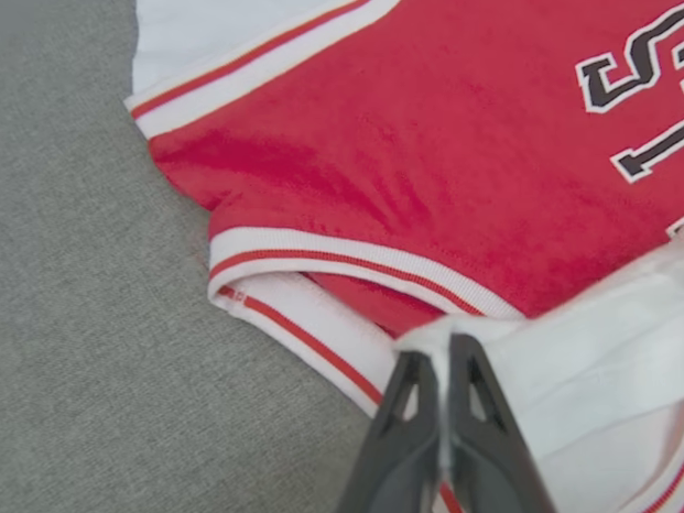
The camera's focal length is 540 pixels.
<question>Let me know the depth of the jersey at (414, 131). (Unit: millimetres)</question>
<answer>Approx. 195 millimetres.</answer>
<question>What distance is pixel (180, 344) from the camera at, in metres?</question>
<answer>Approx. 0.189 metres.</answer>
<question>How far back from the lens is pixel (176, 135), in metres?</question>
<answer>Approx. 0.205 metres.</answer>
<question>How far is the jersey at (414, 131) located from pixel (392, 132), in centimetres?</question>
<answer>Approx. 0.8 centimetres.</answer>
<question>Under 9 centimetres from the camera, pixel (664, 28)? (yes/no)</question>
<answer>No.</answer>
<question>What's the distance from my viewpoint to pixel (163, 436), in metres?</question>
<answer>Approx. 0.179 metres.</answer>
